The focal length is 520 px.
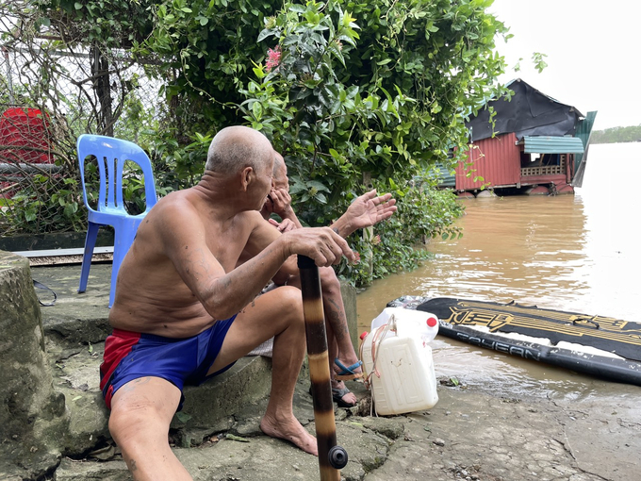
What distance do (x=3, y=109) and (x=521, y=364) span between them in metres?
4.92

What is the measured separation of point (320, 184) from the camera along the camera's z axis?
394cm

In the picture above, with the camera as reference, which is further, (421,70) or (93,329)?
(421,70)

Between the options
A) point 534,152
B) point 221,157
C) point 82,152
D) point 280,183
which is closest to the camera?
point 221,157

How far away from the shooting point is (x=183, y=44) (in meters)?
4.55

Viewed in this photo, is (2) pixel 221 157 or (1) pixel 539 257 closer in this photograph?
(2) pixel 221 157

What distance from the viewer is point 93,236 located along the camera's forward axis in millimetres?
3422

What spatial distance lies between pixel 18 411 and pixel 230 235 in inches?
38.0

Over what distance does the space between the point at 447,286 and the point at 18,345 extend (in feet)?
17.7

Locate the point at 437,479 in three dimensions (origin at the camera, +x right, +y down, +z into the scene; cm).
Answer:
(50, 103, 223)

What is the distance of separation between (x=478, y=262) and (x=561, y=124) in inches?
555

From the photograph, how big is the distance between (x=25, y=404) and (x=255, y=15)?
3539 mm

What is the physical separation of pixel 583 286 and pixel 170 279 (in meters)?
5.58

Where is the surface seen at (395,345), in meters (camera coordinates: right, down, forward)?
(0.42, 0.58, 2.88)

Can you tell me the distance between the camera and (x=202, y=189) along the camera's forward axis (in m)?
2.01

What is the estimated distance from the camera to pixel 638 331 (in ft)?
13.6

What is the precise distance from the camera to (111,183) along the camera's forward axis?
373 centimetres

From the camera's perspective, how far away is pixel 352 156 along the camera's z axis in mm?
4152

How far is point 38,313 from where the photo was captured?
1.77 meters

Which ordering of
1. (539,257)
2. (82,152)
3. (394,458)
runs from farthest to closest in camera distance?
(539,257) → (82,152) → (394,458)

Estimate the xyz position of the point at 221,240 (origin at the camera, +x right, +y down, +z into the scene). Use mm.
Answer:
(-404, -2, 2107)

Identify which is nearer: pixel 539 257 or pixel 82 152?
pixel 82 152

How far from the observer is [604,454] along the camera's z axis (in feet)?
8.56
